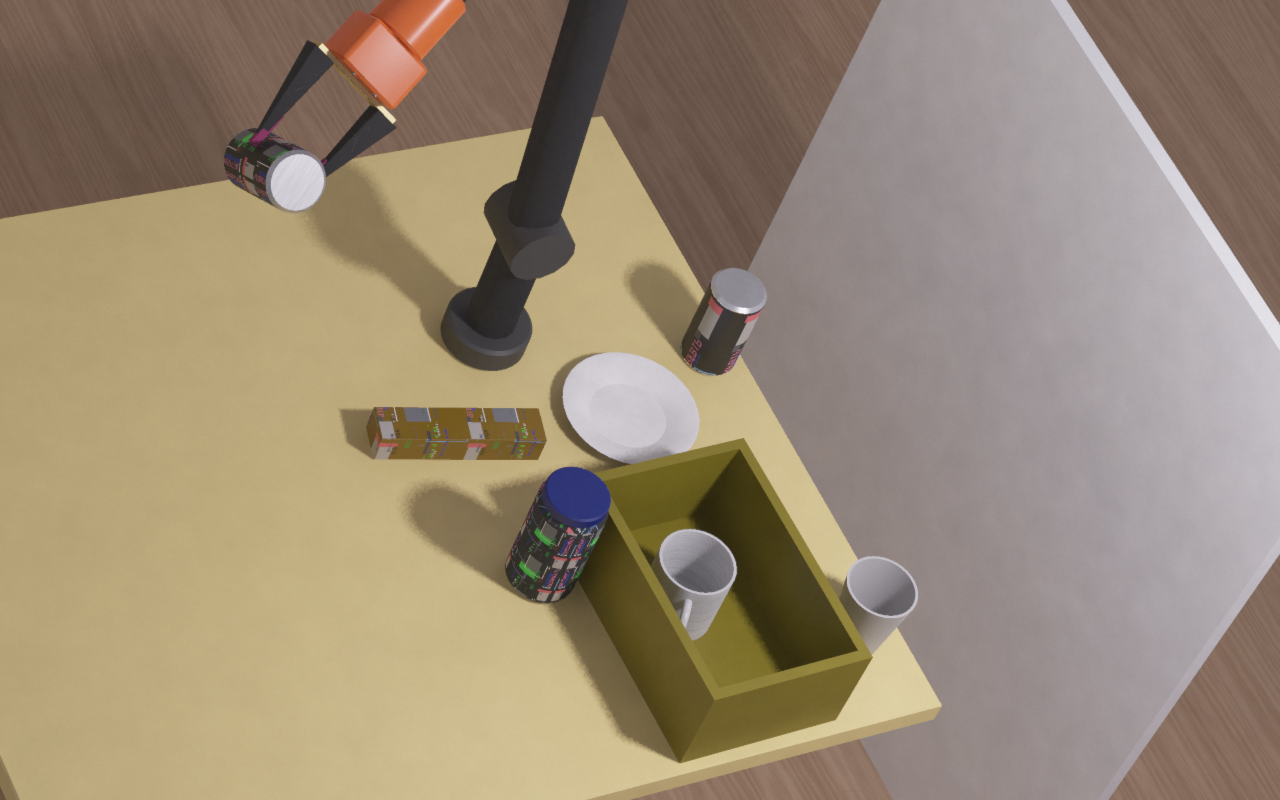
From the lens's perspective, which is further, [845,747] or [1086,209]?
[845,747]

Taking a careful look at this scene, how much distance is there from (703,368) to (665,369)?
5.0 cm

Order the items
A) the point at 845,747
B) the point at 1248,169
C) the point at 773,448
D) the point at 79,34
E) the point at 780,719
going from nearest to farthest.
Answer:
the point at 780,719, the point at 773,448, the point at 845,747, the point at 79,34, the point at 1248,169

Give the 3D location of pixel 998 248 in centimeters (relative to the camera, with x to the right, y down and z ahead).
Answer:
(42.4, -17.9, 495.3)

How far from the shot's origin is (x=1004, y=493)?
16.521 feet

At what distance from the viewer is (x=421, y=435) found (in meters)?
4.540

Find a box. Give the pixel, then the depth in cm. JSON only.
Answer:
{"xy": [455, 433], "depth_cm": 455.6}

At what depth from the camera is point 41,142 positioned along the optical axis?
18.508 feet

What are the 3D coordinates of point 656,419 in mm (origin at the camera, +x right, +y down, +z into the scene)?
(19, 22, 4700)

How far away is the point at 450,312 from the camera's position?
183.71 inches

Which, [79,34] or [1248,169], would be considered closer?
[79,34]

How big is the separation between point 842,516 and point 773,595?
82.0cm

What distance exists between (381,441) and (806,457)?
1.017 meters

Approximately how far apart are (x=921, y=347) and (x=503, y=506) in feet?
2.549

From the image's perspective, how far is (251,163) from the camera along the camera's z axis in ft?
13.981

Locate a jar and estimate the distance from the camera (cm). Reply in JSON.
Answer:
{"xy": [558, 534], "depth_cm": 439.9}

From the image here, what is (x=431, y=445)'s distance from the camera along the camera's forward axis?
4549 millimetres

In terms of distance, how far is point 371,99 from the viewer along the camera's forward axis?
14.142 ft

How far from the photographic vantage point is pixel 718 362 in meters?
4.748
